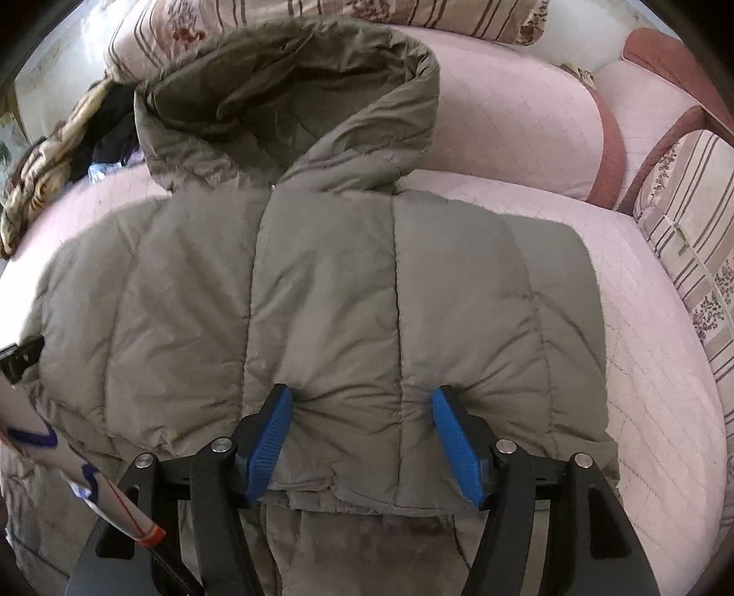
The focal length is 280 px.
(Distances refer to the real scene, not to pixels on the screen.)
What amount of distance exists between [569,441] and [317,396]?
128 millimetres

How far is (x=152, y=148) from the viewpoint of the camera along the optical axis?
18.9 centimetres

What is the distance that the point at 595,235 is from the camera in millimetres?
286

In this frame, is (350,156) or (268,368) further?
(350,156)

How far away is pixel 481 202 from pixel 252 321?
29.2 cm

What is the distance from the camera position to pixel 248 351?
5.17 inches

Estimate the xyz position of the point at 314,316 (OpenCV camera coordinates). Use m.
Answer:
(-0.024, 0.000, 0.136)

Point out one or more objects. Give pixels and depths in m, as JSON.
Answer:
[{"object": "jacket", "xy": [321, 284], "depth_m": 0.142}, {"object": "hood", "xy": [285, 101], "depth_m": 0.214}]

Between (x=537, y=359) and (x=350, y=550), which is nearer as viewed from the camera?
(x=350, y=550)

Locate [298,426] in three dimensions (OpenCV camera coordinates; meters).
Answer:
(-0.029, 0.049, 0.117)

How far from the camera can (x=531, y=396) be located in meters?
0.113

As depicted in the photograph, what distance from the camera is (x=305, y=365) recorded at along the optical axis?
0.127 metres

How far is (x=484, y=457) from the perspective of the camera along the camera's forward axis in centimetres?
6.7

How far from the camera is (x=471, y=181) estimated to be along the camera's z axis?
12.97 inches

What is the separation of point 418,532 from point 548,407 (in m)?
0.087

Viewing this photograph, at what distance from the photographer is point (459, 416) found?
0.089m

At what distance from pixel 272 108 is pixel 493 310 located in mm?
274

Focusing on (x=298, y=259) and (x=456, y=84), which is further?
(x=456, y=84)
